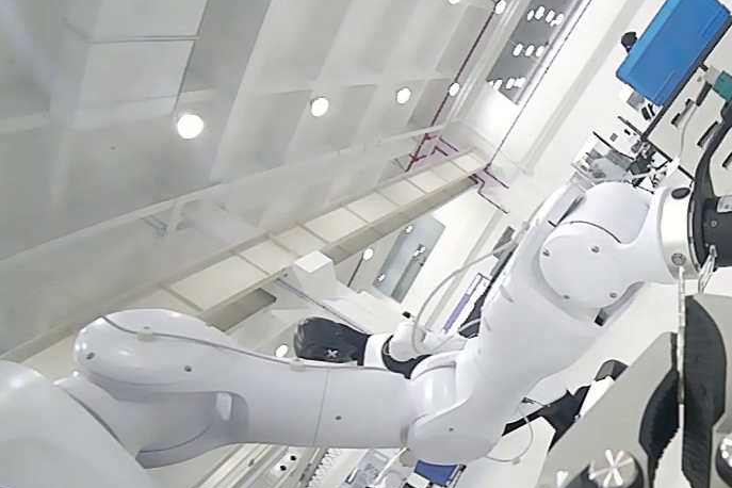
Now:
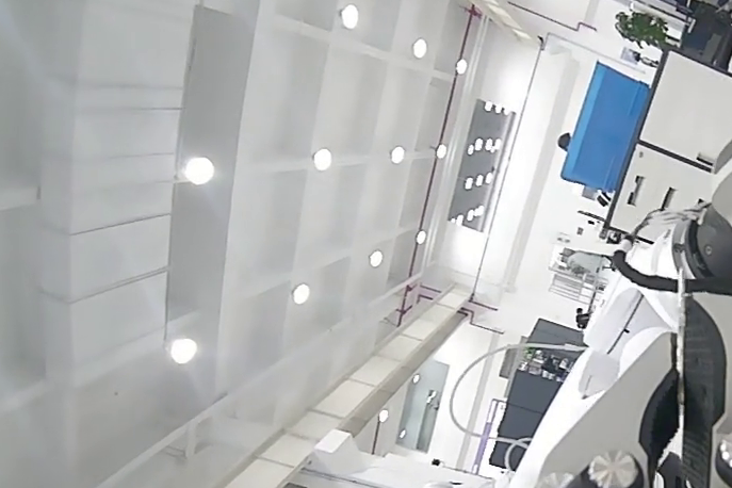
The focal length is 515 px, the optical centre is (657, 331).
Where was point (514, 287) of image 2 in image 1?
[531, 171]
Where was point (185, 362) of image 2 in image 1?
[188, 138]
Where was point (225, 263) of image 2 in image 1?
[253, 50]
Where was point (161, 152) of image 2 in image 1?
out of view
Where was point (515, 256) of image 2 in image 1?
[542, 140]
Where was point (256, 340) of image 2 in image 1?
[263, 139]
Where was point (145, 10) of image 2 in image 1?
out of view
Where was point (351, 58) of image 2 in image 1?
out of view
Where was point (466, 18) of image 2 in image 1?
out of view
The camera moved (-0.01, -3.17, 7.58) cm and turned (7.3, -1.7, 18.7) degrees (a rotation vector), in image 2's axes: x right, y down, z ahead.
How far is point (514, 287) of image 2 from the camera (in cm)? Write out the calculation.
In image 1: (531, 171)
Lens distortion: small
With the camera's turn undone = (531, 171) rotated by (-7.3, 1.7, -18.7) degrees = (517, 285)
Disparity in x = 517 - 514 = 3 px, too small to triangulate
Depth by eye: about 594.3 cm
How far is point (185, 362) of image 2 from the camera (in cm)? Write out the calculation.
In image 1: (188, 138)
Lens distortion: too large to triangulate
Depth by eye: about 326.7 cm
